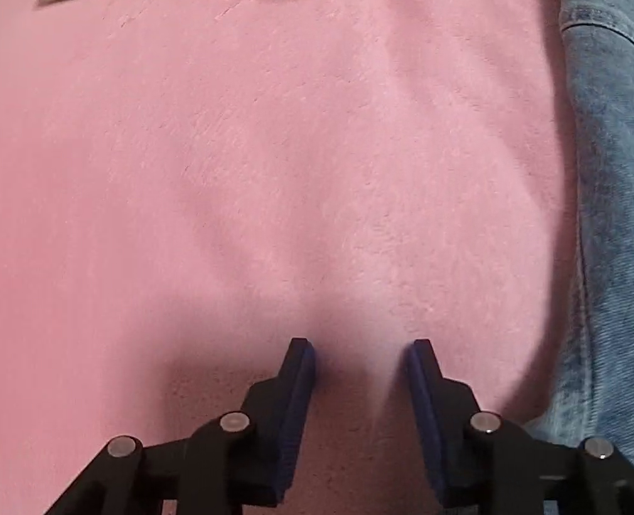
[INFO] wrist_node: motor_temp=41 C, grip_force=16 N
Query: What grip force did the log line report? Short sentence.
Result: The log reported a grip force of 16 N.
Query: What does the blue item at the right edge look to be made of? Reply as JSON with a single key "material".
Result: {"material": "denim"}
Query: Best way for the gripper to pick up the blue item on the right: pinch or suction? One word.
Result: Pinch
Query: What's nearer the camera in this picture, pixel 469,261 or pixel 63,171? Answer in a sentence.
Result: Pixel 469,261 is closest.
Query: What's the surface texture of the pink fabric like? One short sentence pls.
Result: It looks soft and slightly fuzzy, with gentle creases.
